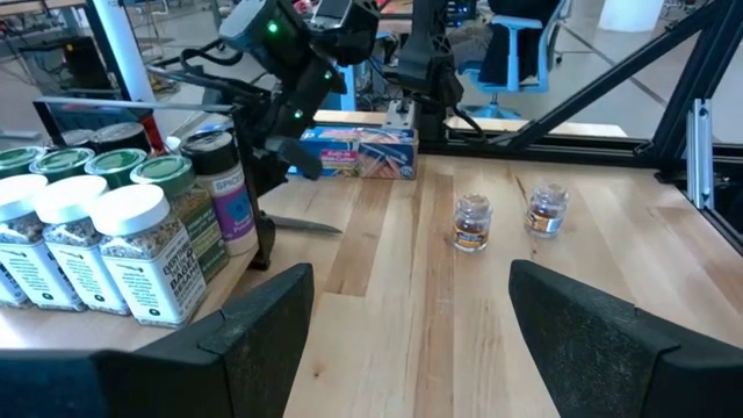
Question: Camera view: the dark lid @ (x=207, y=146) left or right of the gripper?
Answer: left

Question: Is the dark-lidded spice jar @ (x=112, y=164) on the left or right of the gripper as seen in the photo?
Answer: left

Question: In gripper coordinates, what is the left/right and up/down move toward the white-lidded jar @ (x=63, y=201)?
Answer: left by 219 mm; down by 23 mm

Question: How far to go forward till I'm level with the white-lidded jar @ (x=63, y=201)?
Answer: 139 mm

